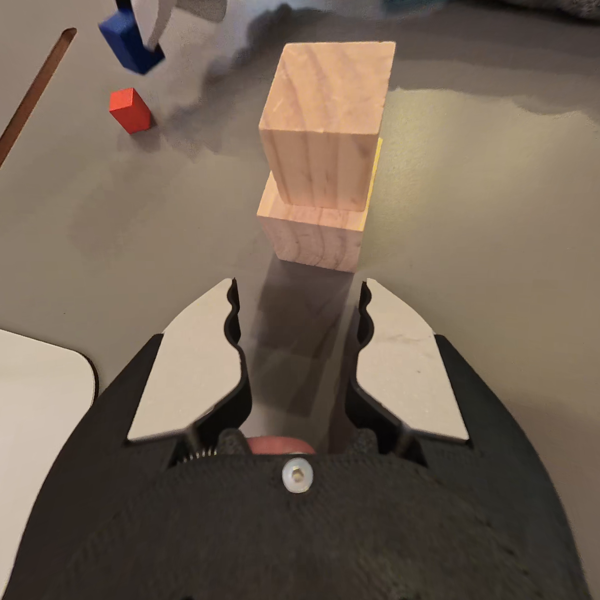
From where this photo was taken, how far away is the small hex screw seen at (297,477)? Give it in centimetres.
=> It's 5.2cm away.
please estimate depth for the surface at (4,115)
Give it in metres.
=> Around 0.248m.
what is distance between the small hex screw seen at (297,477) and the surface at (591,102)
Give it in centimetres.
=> Roughly 27.7cm in a straight line.
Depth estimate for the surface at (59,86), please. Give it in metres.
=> Close to 0.248m.
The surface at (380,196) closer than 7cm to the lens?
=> No
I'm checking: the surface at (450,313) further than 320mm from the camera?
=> No
